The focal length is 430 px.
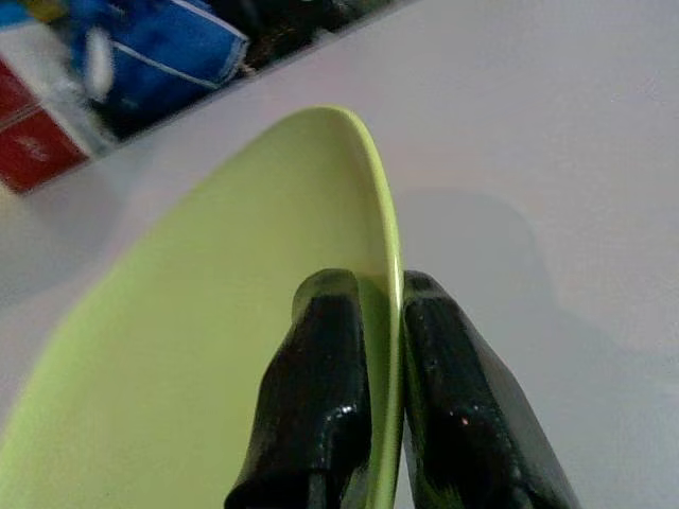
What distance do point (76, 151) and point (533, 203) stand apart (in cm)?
75.3

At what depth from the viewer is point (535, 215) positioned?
0.19 m

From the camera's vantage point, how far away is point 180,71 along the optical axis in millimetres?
710

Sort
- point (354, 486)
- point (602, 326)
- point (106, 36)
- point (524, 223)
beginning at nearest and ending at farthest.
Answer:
point (354, 486), point (602, 326), point (524, 223), point (106, 36)

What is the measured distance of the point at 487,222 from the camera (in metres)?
0.20

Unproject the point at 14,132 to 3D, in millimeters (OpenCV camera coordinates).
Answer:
(-527, -188, 675)

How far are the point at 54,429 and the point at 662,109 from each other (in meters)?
0.32

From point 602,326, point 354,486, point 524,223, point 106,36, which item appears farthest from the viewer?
point 106,36

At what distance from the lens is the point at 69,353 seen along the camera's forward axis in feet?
0.69

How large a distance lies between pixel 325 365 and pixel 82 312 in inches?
8.18

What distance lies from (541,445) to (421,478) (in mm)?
18

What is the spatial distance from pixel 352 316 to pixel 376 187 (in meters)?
0.04

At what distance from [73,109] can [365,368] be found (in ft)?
2.62

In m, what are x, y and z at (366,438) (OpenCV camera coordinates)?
(0.003, 0.028, 0.063)

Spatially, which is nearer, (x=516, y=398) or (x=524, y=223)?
(x=516, y=398)

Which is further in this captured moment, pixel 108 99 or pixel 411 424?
pixel 108 99

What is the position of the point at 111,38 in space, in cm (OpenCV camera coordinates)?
(-37.7, -34.2, 68.6)

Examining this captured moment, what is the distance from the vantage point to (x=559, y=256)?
0.542 ft

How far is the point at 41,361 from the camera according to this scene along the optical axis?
20.9cm

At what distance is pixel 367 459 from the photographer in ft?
0.21

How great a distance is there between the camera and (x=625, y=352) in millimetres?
128

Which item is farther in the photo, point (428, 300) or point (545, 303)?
point (545, 303)

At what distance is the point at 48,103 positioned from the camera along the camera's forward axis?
66.6cm
